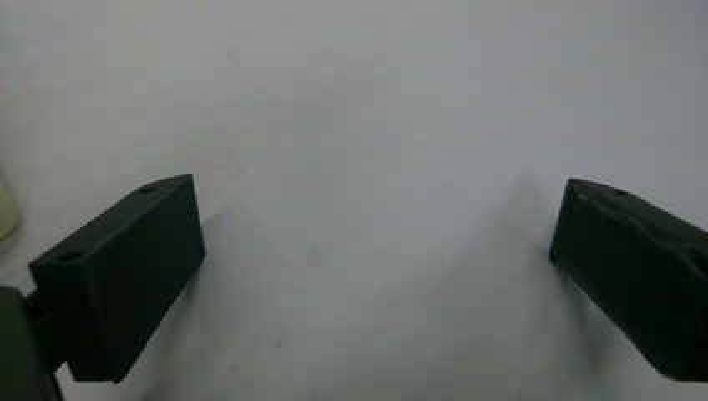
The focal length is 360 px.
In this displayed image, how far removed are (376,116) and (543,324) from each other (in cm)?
7.6

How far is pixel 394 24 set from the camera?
136 millimetres

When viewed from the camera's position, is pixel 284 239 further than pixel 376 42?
No

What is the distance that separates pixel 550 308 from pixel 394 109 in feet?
0.24

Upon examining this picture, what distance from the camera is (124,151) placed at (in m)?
0.11

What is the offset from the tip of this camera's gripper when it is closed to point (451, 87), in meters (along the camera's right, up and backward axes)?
(0.029, 0.034, -0.016)

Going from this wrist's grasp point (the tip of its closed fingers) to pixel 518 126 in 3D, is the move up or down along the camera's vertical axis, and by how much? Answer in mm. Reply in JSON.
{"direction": "up", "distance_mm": 20}

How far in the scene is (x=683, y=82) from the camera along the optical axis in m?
0.13

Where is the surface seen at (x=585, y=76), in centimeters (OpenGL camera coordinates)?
(8.3, 4.5, -12.9)

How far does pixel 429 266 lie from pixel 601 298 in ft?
0.12

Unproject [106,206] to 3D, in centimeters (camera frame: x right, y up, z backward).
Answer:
(-6.9, -0.2, -10.0)

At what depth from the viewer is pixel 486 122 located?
0.12 metres

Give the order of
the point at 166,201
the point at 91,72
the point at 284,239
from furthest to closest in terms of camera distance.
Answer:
1. the point at 91,72
2. the point at 284,239
3. the point at 166,201

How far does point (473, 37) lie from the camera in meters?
0.14

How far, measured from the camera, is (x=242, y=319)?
88 millimetres

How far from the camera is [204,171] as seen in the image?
10.6 cm

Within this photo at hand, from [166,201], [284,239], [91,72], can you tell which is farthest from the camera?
[91,72]

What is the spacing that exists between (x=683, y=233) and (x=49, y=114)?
6.43 inches

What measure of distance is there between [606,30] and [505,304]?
12.0 cm

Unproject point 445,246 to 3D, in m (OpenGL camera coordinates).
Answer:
(0.025, -0.012, -0.099)

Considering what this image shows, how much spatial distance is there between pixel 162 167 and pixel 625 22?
17.8 centimetres

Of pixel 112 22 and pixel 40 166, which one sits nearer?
pixel 40 166

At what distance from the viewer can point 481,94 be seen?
123mm

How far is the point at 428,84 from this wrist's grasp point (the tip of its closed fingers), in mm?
44

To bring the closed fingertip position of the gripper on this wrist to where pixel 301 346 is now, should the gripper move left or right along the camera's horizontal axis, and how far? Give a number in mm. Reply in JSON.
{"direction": "left", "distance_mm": 17}

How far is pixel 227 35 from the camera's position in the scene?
0.428ft

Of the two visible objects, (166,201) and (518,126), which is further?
(518,126)
